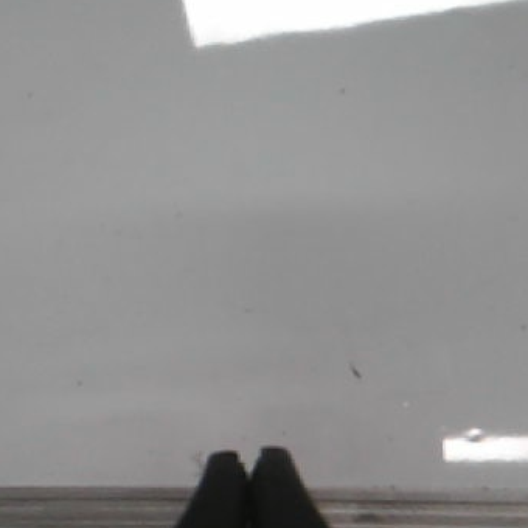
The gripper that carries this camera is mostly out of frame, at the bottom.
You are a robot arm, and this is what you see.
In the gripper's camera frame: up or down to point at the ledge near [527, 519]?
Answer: Down
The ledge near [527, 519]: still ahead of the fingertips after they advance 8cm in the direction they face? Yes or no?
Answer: No
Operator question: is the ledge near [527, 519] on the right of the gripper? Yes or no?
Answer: Yes
